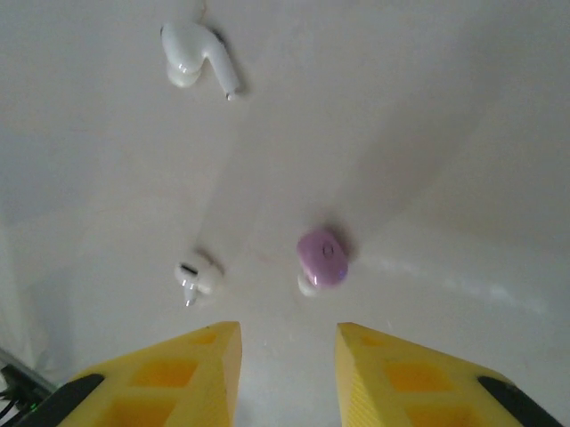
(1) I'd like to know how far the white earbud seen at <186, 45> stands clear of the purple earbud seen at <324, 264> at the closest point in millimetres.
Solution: 54
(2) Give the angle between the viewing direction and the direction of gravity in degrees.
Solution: 38
